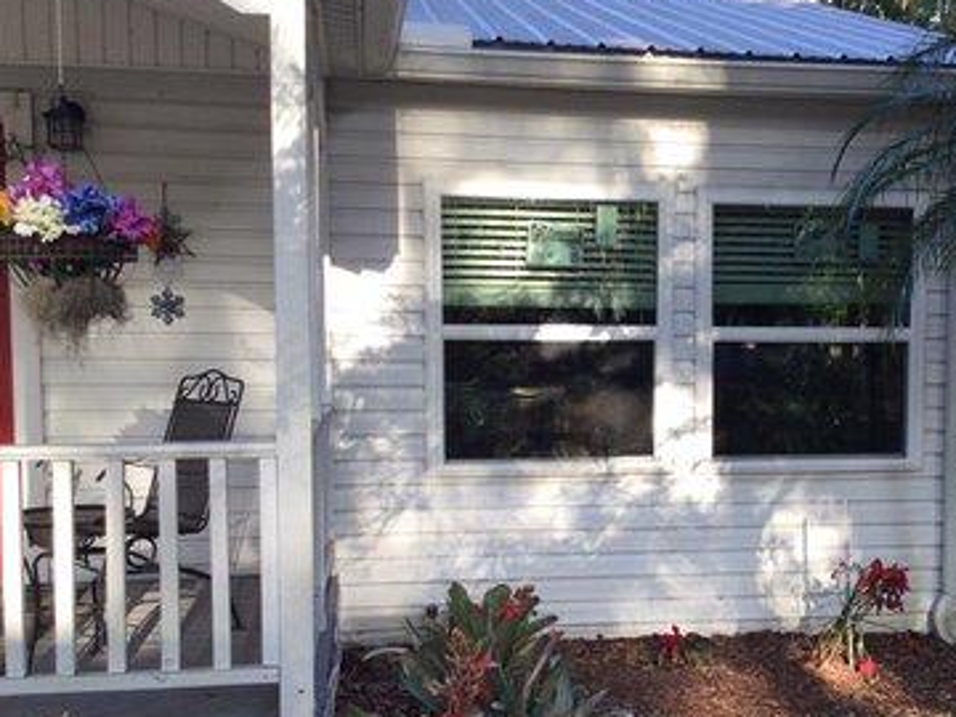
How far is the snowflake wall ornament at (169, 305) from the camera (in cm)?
560.9
